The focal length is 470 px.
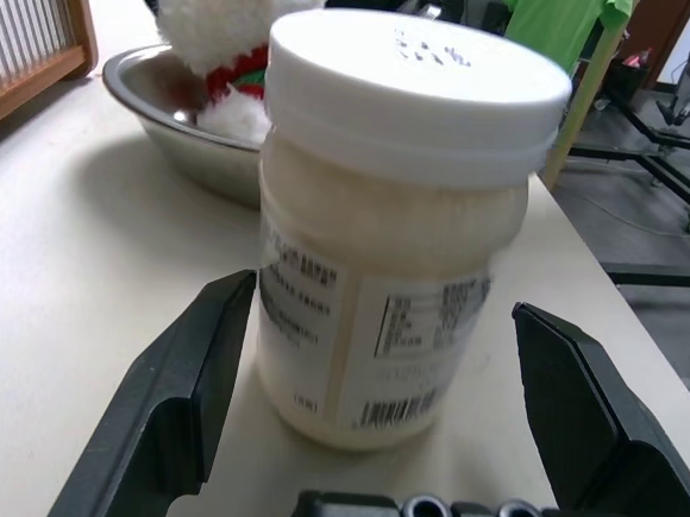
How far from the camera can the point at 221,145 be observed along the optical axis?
0.176 m

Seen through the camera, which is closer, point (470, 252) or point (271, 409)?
point (470, 252)

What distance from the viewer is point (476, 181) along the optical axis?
3.01 inches

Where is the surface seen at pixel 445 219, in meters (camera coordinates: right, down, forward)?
(0.017, -0.007, 0.080)

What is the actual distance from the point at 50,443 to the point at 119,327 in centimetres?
4.1

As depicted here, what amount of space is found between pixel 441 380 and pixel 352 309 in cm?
3.8

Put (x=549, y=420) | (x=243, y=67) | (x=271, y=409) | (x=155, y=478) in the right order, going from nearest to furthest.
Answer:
1. (x=155, y=478)
2. (x=549, y=420)
3. (x=271, y=409)
4. (x=243, y=67)

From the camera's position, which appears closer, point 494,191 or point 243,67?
point 494,191

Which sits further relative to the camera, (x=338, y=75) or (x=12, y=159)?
(x=12, y=159)

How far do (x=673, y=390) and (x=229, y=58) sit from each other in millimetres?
218

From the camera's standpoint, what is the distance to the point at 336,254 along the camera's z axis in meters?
0.084

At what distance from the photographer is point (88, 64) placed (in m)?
0.312

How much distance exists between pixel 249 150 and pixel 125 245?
0.062 m

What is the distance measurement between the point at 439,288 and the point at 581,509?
0.149 ft

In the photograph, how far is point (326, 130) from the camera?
75 millimetres

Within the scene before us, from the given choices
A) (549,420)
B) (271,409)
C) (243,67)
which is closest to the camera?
(549,420)

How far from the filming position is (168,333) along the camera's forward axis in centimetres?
8.0

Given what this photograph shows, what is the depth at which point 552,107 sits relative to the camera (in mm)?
75

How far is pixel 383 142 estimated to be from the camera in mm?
72

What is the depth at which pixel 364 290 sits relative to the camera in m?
0.087

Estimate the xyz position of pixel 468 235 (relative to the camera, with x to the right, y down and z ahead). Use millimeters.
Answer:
(22, -4, 82)

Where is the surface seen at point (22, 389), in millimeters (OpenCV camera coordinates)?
(-89, 36, 129)

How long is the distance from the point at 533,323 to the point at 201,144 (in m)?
0.136
